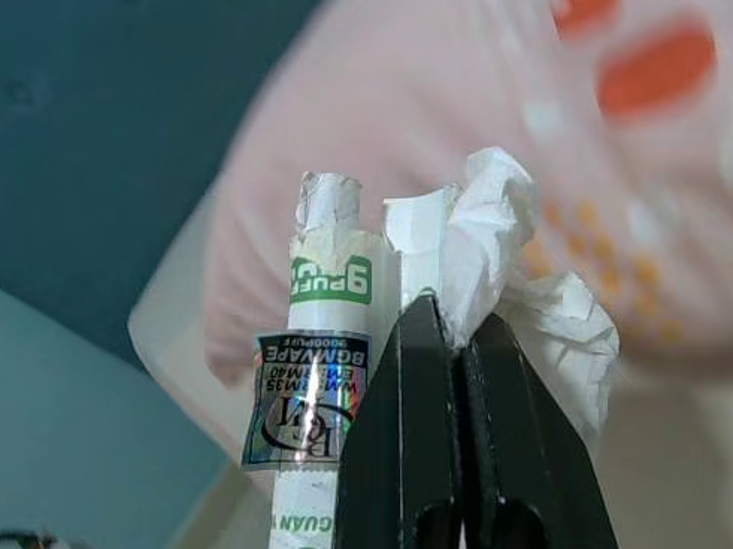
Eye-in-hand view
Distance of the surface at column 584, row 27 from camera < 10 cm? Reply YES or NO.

NO

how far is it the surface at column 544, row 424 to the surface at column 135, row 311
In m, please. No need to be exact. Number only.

0.92

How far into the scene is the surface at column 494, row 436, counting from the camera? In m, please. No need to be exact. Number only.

0.07

